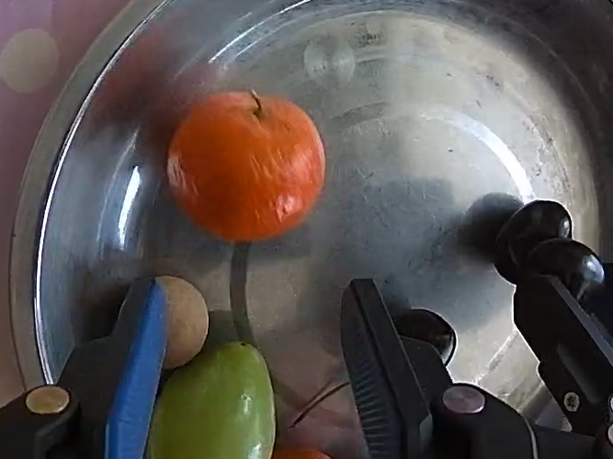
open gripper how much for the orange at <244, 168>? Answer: around 40 mm
